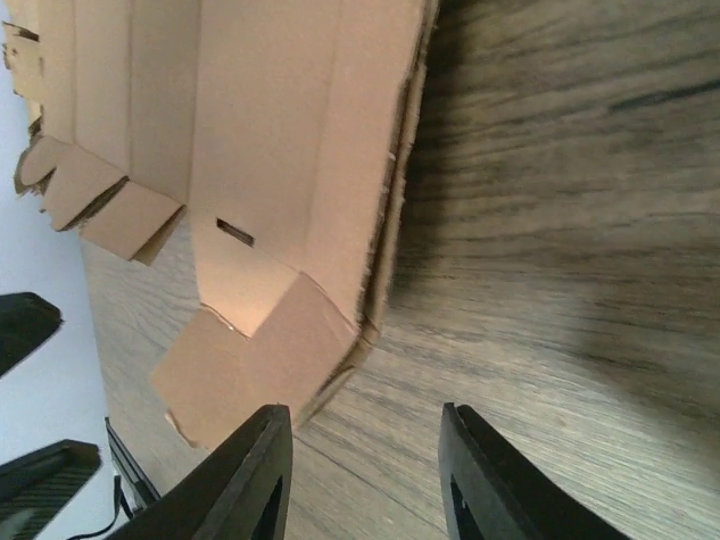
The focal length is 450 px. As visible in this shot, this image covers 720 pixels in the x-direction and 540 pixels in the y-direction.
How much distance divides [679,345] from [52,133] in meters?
0.37

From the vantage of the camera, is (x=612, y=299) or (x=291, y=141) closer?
(x=612, y=299)

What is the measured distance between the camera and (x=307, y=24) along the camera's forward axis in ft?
0.47

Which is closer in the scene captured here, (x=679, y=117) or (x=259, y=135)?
(x=679, y=117)

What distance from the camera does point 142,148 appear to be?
8.95 inches

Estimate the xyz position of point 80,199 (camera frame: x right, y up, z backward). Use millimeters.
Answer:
(-161, 41, -253)

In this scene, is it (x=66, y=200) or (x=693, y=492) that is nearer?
(x=693, y=492)

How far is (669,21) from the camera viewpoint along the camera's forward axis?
0.261 feet

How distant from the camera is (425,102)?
12.4cm

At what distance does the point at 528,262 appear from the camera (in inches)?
4.24

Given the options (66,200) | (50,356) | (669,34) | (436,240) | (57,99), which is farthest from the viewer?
(50,356)

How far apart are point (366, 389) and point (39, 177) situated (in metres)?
0.28

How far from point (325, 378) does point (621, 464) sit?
0.07 metres

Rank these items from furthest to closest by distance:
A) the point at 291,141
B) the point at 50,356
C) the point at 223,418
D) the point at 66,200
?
the point at 50,356, the point at 66,200, the point at 223,418, the point at 291,141

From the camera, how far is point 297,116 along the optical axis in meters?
0.15

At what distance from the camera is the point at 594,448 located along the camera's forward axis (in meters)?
0.10

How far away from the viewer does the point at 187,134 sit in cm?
20.6

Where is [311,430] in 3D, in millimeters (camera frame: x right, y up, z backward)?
(-22, -73, -201)

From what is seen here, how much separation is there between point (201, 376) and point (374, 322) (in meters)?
0.12

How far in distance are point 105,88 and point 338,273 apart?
0.20 meters

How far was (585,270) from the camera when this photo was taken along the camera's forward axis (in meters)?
0.10

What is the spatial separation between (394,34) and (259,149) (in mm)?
79

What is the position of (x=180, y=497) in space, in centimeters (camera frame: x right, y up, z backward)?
(-2.3, -2.9, -5.7)
